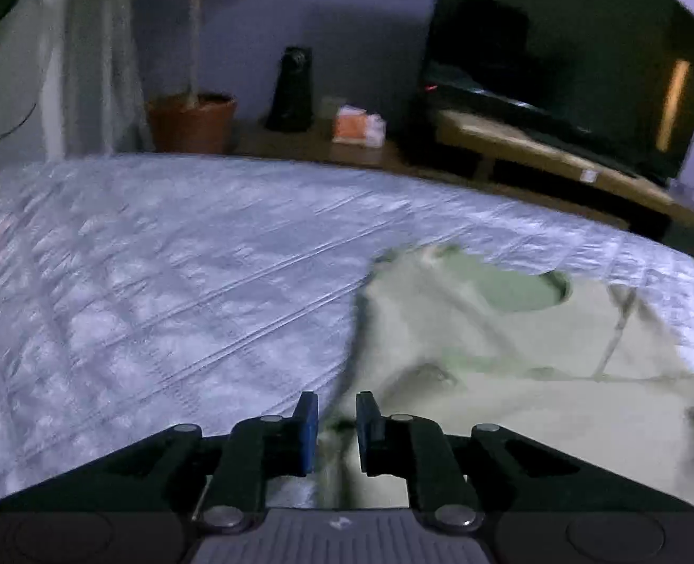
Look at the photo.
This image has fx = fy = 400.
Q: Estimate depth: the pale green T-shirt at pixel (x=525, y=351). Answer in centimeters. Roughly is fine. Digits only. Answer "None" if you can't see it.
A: 25
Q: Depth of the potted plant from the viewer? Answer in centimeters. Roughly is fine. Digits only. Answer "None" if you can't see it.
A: 82
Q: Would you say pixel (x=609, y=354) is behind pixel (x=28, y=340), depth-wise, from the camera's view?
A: Yes.
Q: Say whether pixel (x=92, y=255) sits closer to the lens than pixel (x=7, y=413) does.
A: No.
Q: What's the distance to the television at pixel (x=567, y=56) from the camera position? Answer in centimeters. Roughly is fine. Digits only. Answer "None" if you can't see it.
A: 86
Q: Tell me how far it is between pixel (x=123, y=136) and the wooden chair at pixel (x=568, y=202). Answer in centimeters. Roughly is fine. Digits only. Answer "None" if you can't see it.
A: None
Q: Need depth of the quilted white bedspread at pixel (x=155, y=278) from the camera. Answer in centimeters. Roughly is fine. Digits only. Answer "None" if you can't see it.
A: 27
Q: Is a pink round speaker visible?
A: No.
